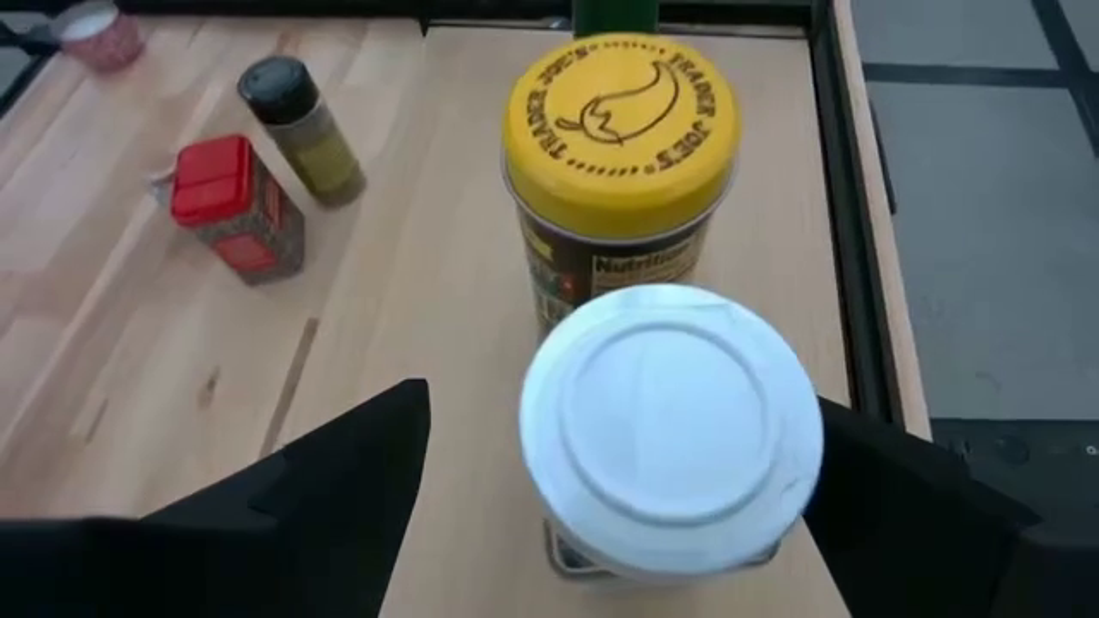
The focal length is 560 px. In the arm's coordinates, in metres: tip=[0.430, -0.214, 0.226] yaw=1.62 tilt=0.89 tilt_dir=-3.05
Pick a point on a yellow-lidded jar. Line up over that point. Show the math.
Yellow-lidded jar: at (617, 163)
Going straight down, the gripper lands at: (606, 408)
Error right in the picture ≈ 0.003 m
Error up in the picture ≈ 0.037 m
Picture right, in the arm's axes = (cos(yaw), sin(yaw)) = (cos(1.62), sin(1.62)) = (-0.049, 0.999)
Picture up, in the arm's axes = (-sin(yaw), cos(yaw)) = (-0.999, -0.049)
Move = error right * picture right + error up * picture up = 0.003 * (-0.049, 0.999) + 0.037 * (-0.999, -0.049) = (-0.037, 0.001) m
New position = tip + move = (0.430, -0.214) + (-0.037, 0.001) = (0.393, -0.213) m
Distance to move = sqrt((-0.037)^2 + 0.001^2) = 0.037 m
Lined up before moving (within 0.02 m)? 0.037 >= 0.02, so no
